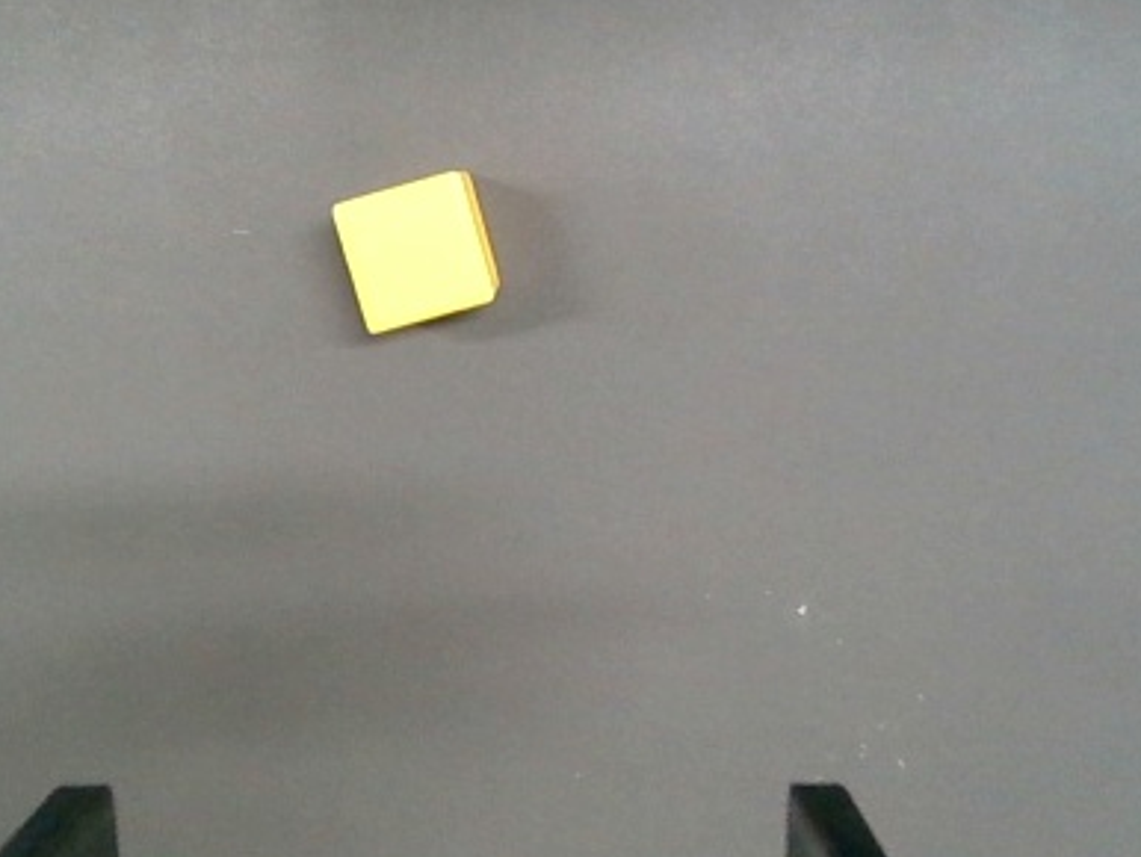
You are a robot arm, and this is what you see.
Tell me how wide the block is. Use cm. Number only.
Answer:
5.5
